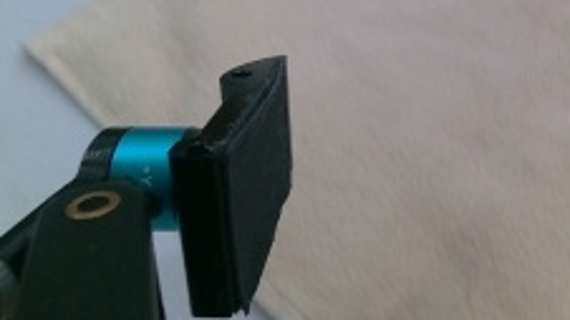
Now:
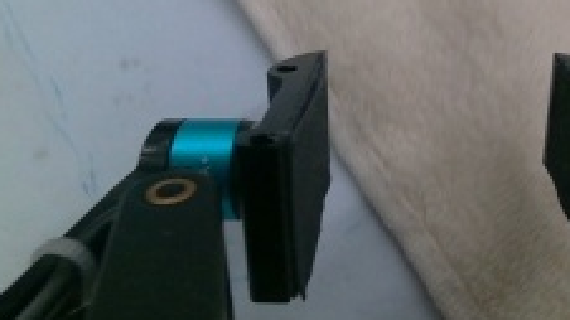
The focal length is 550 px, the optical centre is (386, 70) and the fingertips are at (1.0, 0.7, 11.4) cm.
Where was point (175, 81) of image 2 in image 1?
[19, 135]
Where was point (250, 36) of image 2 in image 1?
[70, 103]
